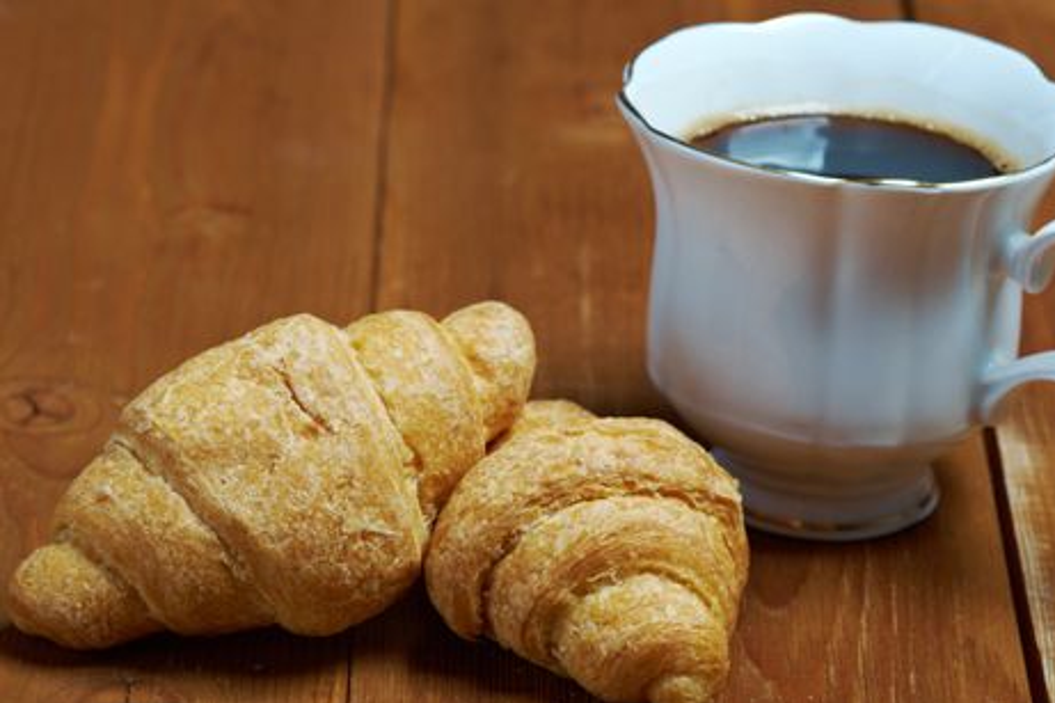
Q1. Any idea how wide the croissant @ [598, 557] is?
[1] 0.053m [2] 0.204m [3] 0.027m [4] 0.104m
A1. 1

Q2. Need depth of the black coffee from the camera.
[1] 0.131m [2] 0.598m [3] 0.360m [4] 0.217m
A2. 2

